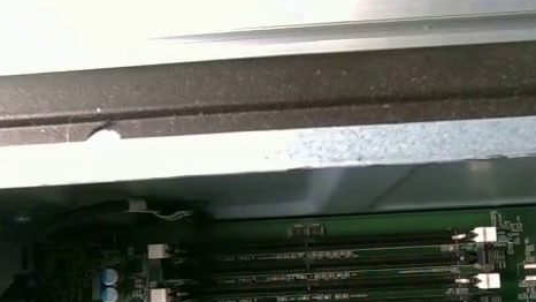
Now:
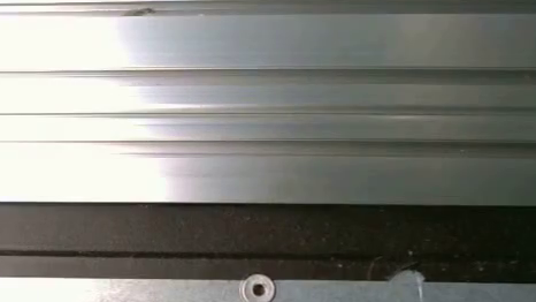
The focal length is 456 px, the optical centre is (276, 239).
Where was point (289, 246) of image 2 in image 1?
out of view
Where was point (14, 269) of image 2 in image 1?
out of view
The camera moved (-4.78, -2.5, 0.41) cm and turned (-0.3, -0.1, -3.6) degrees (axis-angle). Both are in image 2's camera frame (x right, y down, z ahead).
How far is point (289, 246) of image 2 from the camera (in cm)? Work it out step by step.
Match in image 1: out of view, so can't triangulate
Estimated depth ~ 7.0 cm
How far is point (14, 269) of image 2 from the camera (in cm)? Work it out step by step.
Match in image 1: out of view, so can't triangulate
Estimated depth ~ 7.3 cm
